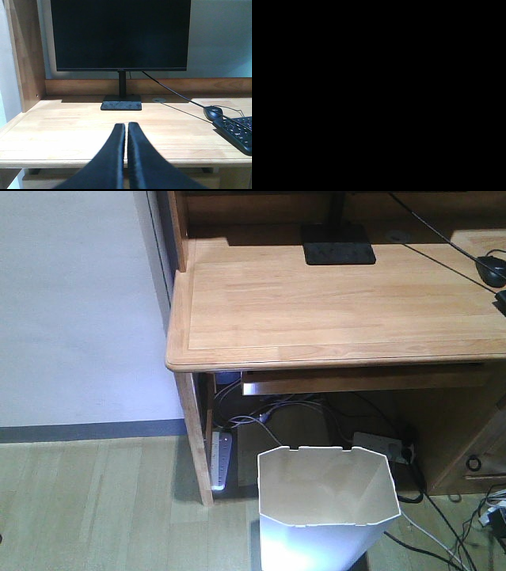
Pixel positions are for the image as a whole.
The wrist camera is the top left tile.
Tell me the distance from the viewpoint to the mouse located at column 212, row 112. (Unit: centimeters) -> 71.9 centimeters
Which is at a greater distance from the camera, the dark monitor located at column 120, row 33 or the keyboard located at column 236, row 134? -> the dark monitor
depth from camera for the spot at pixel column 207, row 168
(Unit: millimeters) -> 542 millimeters
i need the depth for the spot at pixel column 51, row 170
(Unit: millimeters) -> 539 millimeters
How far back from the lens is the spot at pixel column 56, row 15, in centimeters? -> 76.4 centimeters
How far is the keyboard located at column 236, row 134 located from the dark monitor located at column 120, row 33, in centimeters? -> 54.2 centimeters
